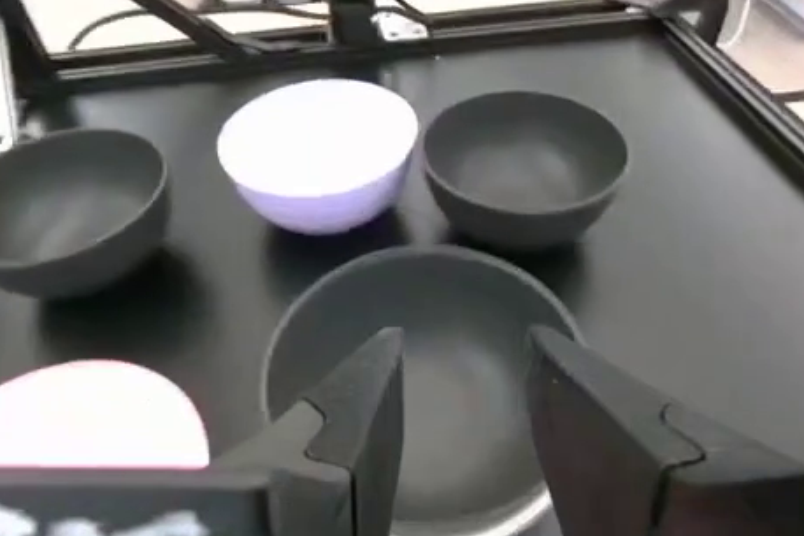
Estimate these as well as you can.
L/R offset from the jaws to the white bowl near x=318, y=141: 0.087m to the left
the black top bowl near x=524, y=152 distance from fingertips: 0.392m
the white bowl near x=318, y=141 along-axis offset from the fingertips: 0.389m
